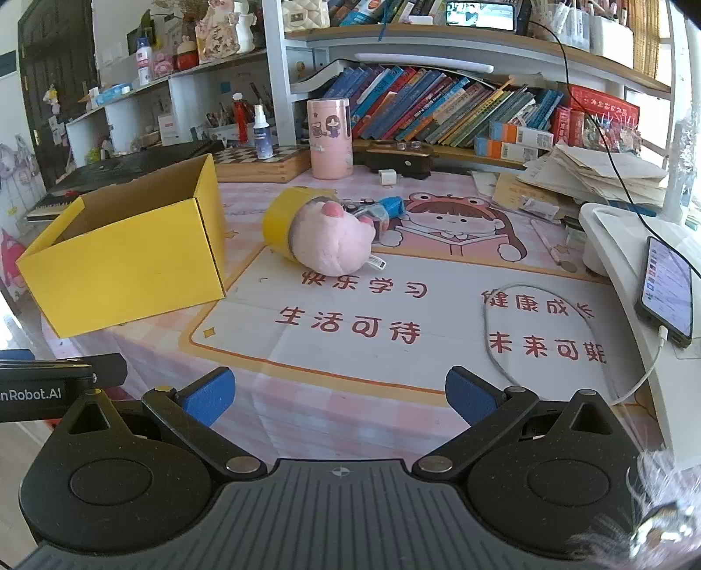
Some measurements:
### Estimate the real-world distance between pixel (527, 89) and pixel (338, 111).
about 47.0 cm

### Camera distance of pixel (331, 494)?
about 4.8 cm

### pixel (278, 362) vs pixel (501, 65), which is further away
pixel (501, 65)

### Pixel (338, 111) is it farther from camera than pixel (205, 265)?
yes

